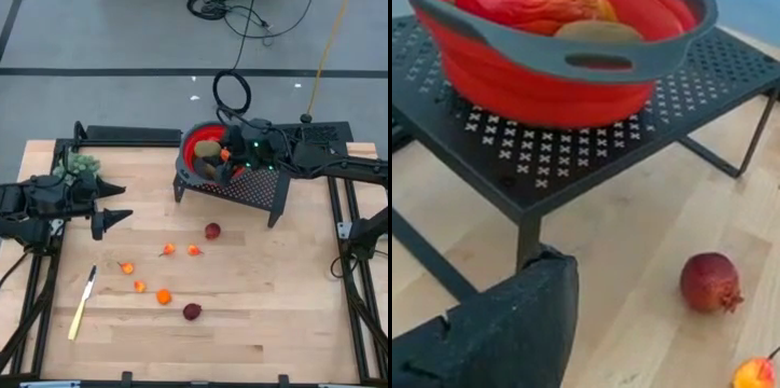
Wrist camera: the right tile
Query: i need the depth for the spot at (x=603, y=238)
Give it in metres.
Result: 0.460
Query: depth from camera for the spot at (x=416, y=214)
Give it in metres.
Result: 0.458
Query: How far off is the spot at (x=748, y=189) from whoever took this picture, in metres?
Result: 0.535
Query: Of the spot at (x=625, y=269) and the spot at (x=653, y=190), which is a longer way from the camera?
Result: spot at (x=653, y=190)
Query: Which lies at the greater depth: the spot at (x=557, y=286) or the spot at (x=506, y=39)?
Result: spot at (x=506, y=39)
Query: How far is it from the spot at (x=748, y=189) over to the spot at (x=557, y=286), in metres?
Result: 0.476
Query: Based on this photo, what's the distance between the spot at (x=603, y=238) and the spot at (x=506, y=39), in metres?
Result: 0.244
